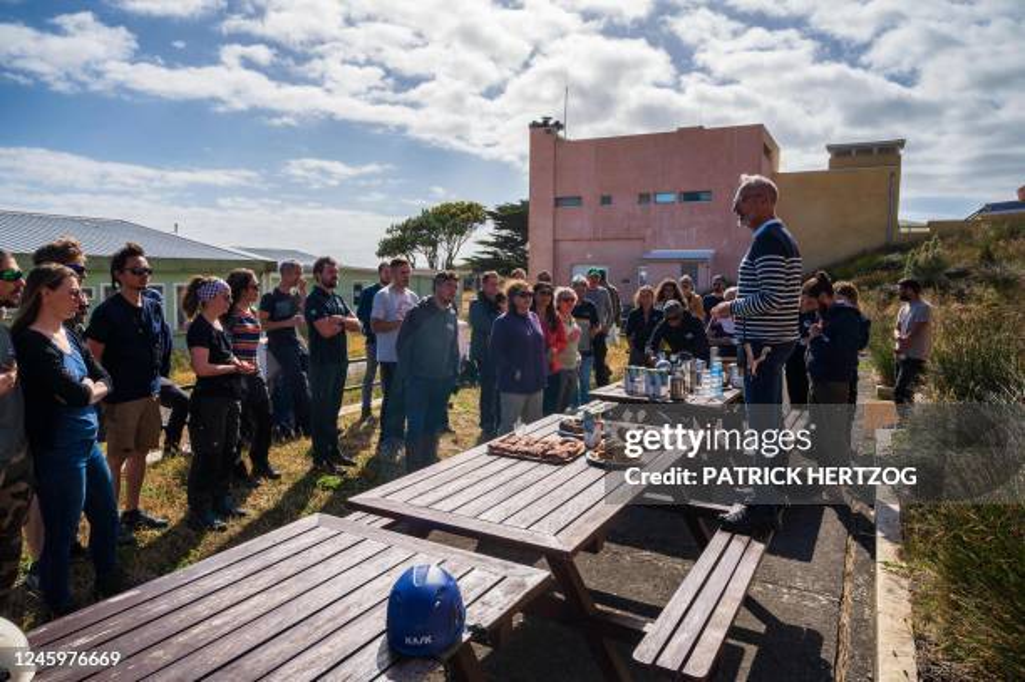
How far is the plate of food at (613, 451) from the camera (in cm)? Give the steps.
Endpoints: (586, 454), (641, 454)
Physical size ~ 31.5 cm
Size in the image = 641 - 586 = 55 px
Focal length ~ 610 px
Depth = focal length * physical size / size in the image = 610 * 31.5 / 55 = 349.4 cm
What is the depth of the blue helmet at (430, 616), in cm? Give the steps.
Endpoints: (425, 563), (425, 659)
Physical size ~ 27.5 cm
Size in the image = 659 - 563 = 96 px
Depth = focal length * physical size / size in the image = 610 * 27.5 / 96 = 174.7 cm
